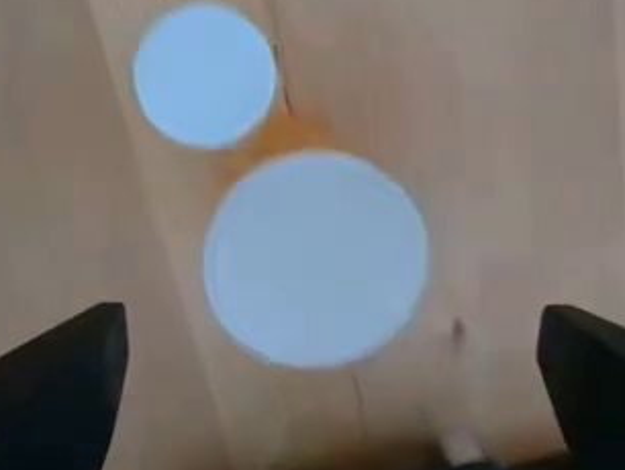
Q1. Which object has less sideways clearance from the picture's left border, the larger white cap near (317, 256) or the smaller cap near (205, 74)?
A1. the smaller cap

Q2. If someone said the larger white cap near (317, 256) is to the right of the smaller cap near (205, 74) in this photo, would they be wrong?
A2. no

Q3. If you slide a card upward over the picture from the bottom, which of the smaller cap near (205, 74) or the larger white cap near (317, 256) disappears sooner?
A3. the larger white cap

